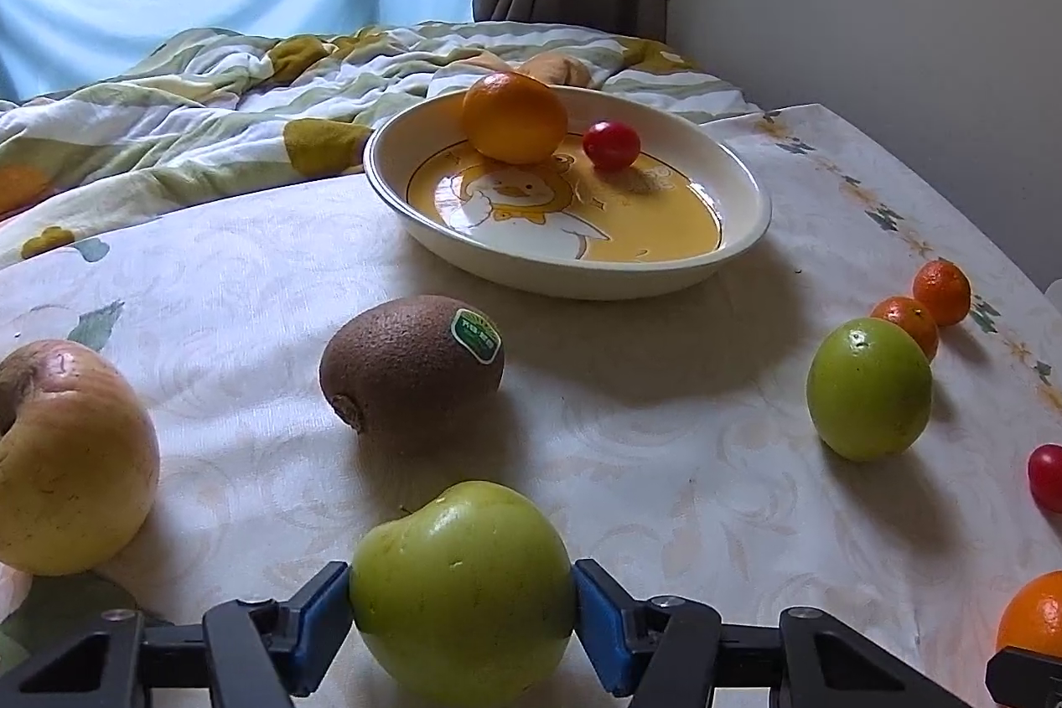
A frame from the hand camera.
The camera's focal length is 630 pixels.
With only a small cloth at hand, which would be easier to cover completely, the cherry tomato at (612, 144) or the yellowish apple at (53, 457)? the cherry tomato
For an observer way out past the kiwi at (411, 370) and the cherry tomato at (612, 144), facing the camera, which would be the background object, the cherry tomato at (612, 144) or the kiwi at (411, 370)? the kiwi
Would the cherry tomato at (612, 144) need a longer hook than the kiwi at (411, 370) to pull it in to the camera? yes
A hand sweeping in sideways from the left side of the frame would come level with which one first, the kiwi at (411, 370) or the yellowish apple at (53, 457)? the yellowish apple
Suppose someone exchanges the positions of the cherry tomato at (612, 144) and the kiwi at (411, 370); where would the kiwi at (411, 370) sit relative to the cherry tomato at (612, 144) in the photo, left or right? right
